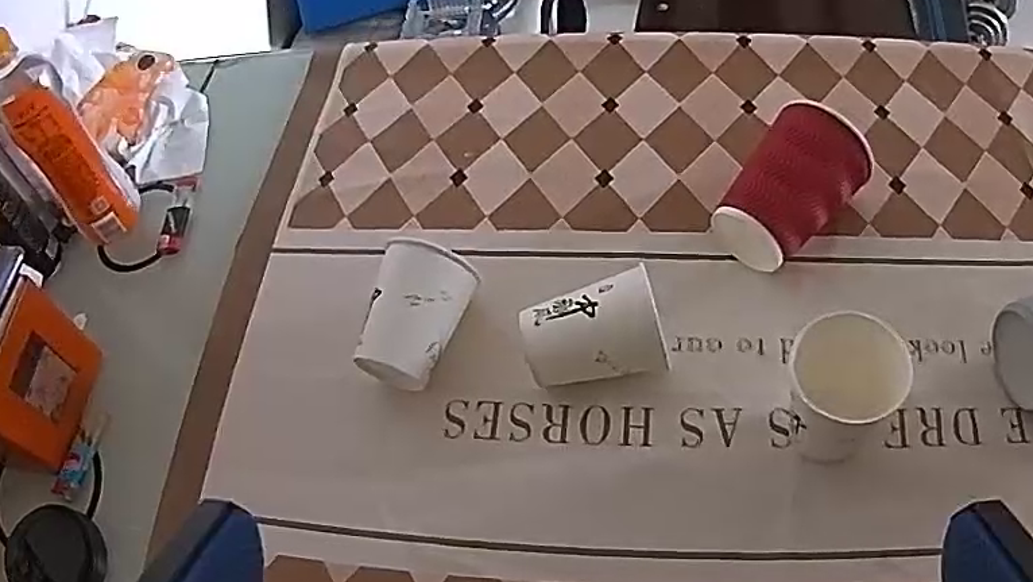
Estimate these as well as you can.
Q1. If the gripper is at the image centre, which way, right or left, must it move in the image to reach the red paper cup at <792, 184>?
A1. Right

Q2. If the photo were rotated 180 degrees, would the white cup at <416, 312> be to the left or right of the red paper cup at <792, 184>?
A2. Right

